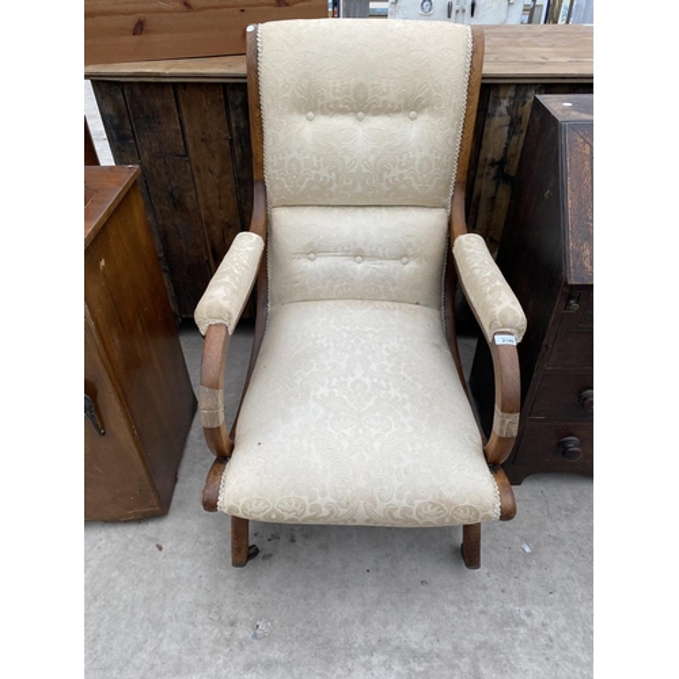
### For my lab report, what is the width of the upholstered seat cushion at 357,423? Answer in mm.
roughly 499 millimetres

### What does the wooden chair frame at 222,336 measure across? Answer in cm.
roughly 60.6 centimetres

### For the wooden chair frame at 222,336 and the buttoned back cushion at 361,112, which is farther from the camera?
the buttoned back cushion

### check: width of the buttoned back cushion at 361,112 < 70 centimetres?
yes

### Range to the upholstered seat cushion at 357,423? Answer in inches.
roughly 54.7 inches

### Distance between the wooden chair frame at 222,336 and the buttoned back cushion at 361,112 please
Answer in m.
roughly 0.644 metres

